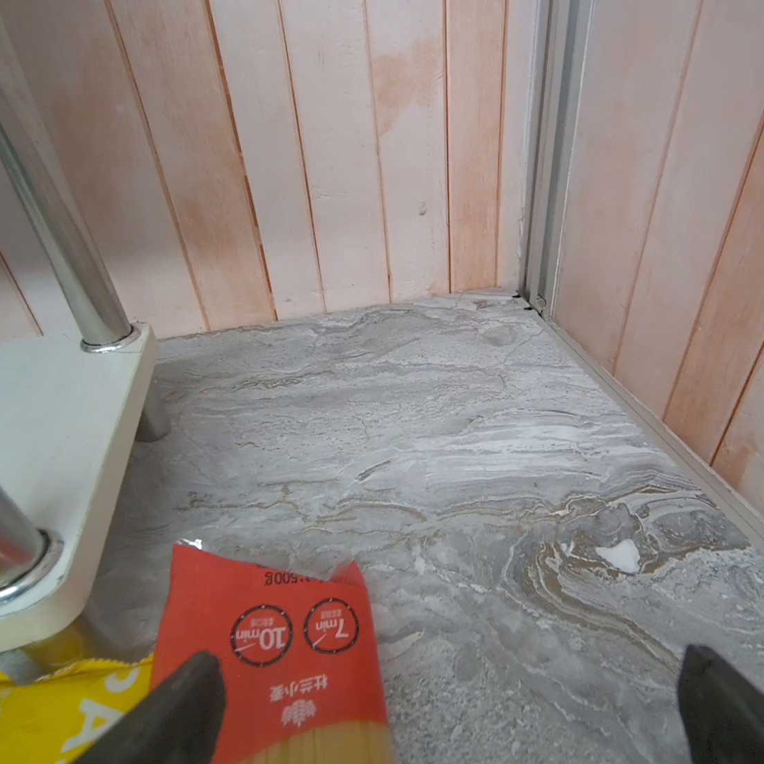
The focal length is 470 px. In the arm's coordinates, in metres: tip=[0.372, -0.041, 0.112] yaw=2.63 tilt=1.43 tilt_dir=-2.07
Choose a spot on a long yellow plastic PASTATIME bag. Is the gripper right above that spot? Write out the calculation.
Long yellow plastic PASTATIME bag: pixel (20, 732)
Spot straight below the gripper: below the image
Offset right in the image ≈ -0.146 m
Offset up in the image ≈ 0.023 m
Image right, in the arm's axes = (cos(yaw), sin(yaw)) = (cos(2.63), sin(2.63)) = (-0.872, 0.490)
Image up, in the arm's axes = (-sin(yaw), cos(yaw)) = (-0.490, -0.872)
Move = offset right × image right + offset up × image up = -0.146 × (-0.872, 0.490) + 0.023 × (-0.490, -0.872) = (0.116, -0.092) m
Target = tip + move = (0.372, -0.041) + (0.116, -0.092) = (0.488, -0.133) m
Length of the move = √(0.116² + (-0.092)²) = 0.148 m
Lined up (within 0.02 m)? 0.148 ≥ 0.02, so no
